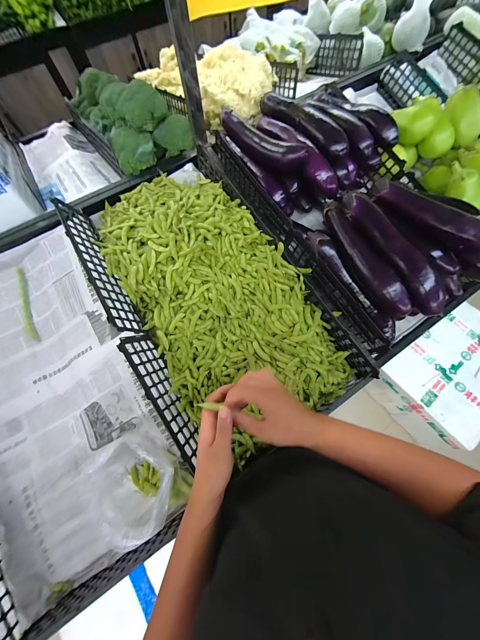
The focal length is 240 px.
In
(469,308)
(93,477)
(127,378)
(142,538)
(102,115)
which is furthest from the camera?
(469,308)

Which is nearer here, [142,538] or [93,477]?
[142,538]

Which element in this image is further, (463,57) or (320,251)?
(463,57)

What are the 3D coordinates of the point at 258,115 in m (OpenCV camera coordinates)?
(0.056, -0.638, 0.734)

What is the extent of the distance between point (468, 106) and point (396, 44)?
51.1 cm

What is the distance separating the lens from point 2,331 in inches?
22.95

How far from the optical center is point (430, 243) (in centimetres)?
56.0

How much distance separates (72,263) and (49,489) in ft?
1.716

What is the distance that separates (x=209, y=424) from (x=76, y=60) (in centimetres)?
287.3

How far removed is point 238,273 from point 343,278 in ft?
0.824

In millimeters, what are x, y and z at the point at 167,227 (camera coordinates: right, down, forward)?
(-169, -215, 549)

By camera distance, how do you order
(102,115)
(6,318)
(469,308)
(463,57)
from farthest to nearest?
(469,308), (463,57), (102,115), (6,318)

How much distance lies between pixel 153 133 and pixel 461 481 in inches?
38.71

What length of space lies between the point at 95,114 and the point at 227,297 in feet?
2.744

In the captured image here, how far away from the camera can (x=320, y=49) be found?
0.990m

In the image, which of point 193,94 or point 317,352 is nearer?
point 317,352

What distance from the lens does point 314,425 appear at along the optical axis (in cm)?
32.9

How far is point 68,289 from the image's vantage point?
58.7 cm

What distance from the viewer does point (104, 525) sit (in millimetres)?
365

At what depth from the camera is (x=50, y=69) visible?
1748 mm

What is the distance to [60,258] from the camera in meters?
0.621

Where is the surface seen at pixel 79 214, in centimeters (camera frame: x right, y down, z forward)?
(-40.6, -26.5, 59.3)

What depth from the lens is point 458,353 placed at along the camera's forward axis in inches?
44.45
